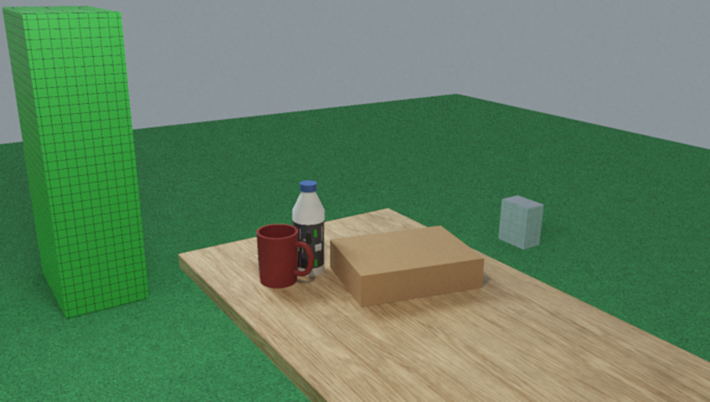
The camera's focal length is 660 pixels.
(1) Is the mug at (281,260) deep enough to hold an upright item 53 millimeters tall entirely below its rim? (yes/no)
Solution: Yes
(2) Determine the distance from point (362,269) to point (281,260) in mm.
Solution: 143
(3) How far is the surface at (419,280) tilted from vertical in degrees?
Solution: 0
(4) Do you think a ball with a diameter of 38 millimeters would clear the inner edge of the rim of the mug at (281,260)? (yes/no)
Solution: Yes
